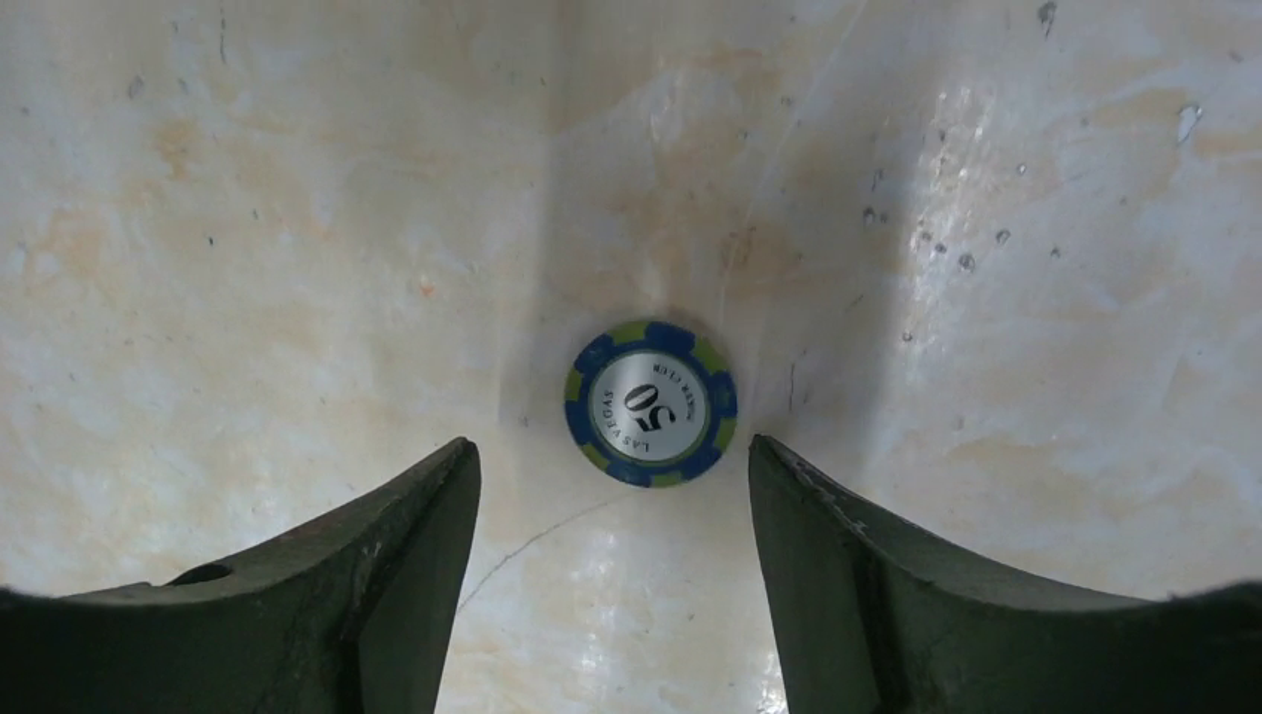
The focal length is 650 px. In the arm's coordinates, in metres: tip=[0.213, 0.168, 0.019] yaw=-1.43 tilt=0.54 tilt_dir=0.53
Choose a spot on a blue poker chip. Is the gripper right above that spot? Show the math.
Blue poker chip: pixel (651, 387)
Going straight down, the gripper lands at: (621, 435)
Gap right in the image ≈ 0.007 m
Gap up in the image ≈ 0.013 m
Image right, in the arm's axes = (cos(yaw), sin(yaw)) = (cos(-1.43), sin(-1.43)) = (0.140, -0.990)
Image up, in the arm's axes = (-sin(yaw), cos(yaw)) = (0.990, 0.140)
Move = gap right · image right + gap up · image up = 0.007 · (0.140, -0.990) + 0.013 · (0.990, 0.140) = (0.014, -0.005) m
Goal = tip + move = (0.213, 0.168) + (0.014, -0.005) = (0.227, 0.163) m
Distance to move = √(0.014² + (-0.005)²) = 0.015 m
Lined up (within 0.02 m)? 0.015 < 0.02, so yes
